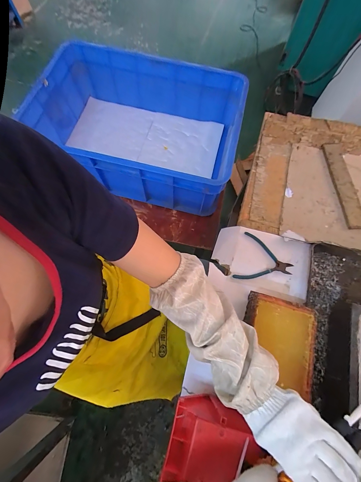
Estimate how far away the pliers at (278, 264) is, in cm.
55.3
